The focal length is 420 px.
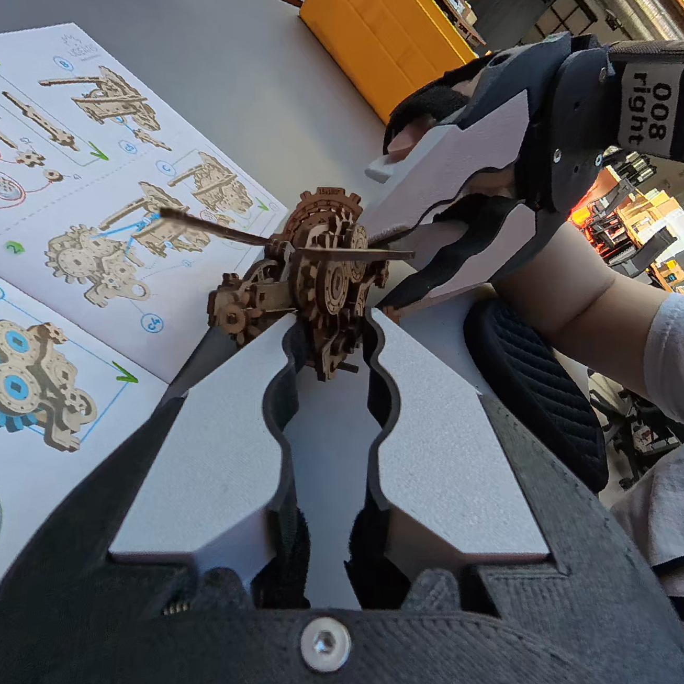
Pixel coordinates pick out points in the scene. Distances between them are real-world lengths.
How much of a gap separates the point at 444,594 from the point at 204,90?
0.310 metres

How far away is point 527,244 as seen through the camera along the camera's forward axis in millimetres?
220

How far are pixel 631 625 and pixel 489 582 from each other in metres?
0.018

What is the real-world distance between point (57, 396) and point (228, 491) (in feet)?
0.269

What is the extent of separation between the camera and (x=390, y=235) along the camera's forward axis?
0.166m

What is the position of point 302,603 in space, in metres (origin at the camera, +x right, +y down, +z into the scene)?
(-0.014, 0.090, 0.143)

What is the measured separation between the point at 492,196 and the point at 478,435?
0.178 meters

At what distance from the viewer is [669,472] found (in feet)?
1.184

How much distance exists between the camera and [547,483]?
0.074 metres

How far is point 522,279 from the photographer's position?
1.330 ft

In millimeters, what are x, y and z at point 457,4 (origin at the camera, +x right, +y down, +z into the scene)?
(1307, -3817, 4882)

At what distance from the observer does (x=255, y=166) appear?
0.885 ft

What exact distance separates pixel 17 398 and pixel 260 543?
3.57 inches

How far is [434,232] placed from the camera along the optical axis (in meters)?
0.224

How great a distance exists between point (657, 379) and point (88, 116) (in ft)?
1.543

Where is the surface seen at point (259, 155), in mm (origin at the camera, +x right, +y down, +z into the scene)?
(-55, -123, 279)

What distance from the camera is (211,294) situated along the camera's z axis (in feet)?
0.465

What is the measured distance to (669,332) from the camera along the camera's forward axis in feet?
1.245
